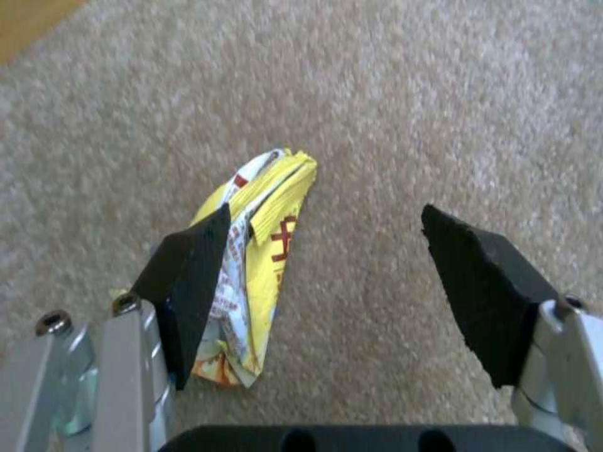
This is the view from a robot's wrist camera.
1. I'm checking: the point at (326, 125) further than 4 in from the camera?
Yes.
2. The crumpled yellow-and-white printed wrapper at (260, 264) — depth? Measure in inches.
Roughly 5.8 in.
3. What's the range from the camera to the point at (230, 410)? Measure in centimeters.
Roughly 14.5 cm.
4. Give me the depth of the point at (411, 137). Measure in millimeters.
Roughly 185 mm.
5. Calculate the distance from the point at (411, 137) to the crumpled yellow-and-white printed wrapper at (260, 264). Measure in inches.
Roughly 4.3 in.
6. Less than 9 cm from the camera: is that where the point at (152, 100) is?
No.
